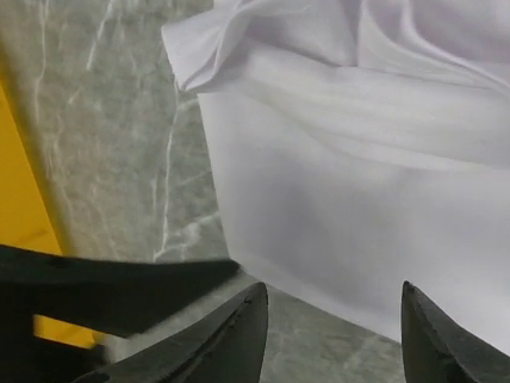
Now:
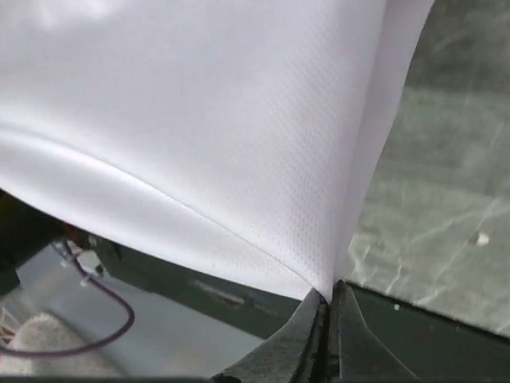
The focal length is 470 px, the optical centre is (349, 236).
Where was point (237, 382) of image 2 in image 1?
on the gripper
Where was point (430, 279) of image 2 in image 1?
out of view
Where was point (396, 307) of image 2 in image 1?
out of view
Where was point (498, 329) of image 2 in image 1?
out of view
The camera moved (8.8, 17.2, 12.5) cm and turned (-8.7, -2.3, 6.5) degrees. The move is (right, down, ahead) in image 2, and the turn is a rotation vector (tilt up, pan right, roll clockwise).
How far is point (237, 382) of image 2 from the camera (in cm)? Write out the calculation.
In image 1: it moves with the camera, so can't triangulate
Depth by eye ~ 7.3 cm
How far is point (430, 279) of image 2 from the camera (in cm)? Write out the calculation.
In image 1: out of view, so can't triangulate
Depth by eye ~ 28.9 cm
